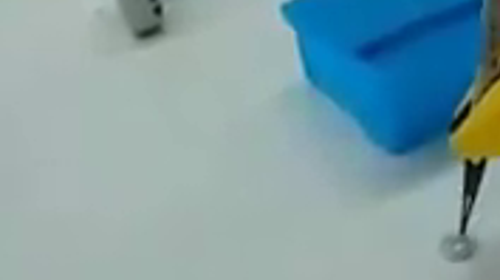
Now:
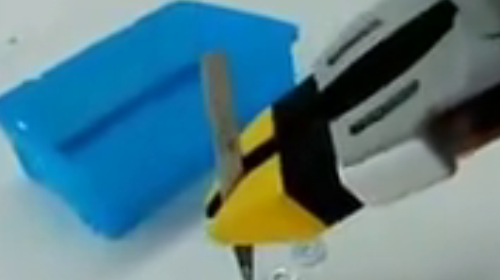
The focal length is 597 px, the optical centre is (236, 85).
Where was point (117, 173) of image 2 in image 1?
[413, 88]
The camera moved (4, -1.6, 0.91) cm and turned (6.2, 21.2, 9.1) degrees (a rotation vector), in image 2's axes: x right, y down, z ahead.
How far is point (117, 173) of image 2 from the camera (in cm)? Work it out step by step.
Same point in image 1: (413, 88)
Lens distortion: too large to triangulate
Estimated depth ~ 29.2 cm
